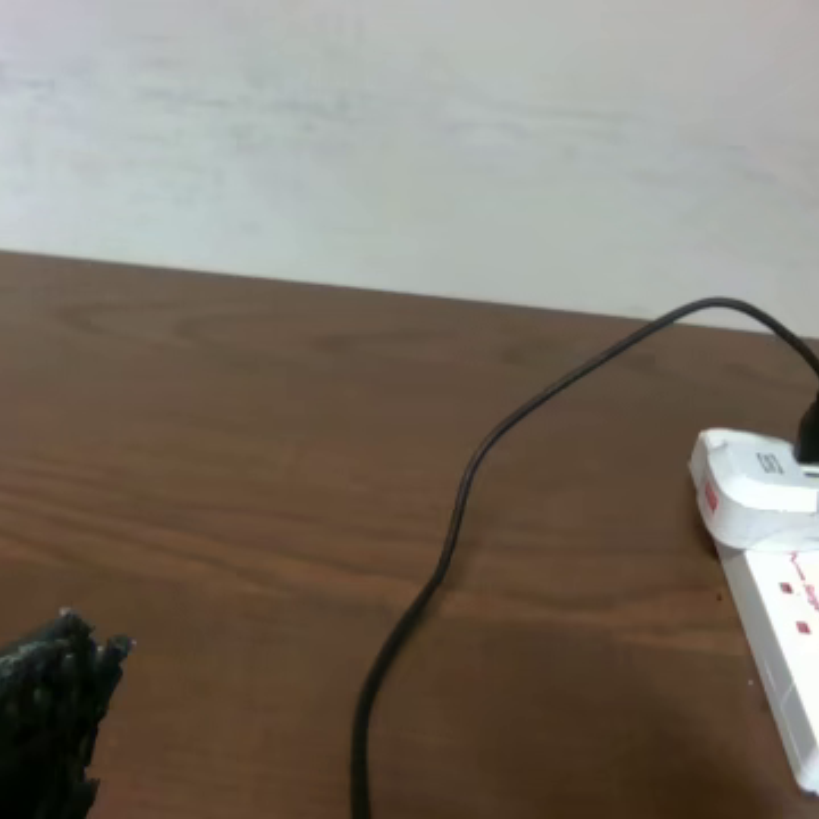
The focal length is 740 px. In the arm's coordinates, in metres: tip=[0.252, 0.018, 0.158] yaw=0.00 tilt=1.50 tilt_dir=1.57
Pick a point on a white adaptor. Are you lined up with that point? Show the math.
White adaptor: at (786, 510)
Where the gripper would land if it went straight down: below the image
Error right in the image ≈ 0.154 m
Error up in the image ≈ 0.196 m
Image right, in the arm's axes = (cos(yaw), sin(yaw)) = (cos(0.00), sin(0.00)) = (1.000, 0.000)
Image up, in the arm's axes = (-sin(yaw), cos(yaw)) = (0.000, 1.000)
Move = error right · image right + error up · image up = 0.154 · (1.000, 0.000) + 0.196 · (0.000, 1.000) = (0.154, 0.196) m
Target = tip + move = (0.252, 0.018) + (0.154, 0.196) = (0.406, 0.214) m
Length of the move = √(0.154² + 0.196²) = 0.249 m
Lined up (within 0.02 m)? 0.249 ≥ 0.02, so no
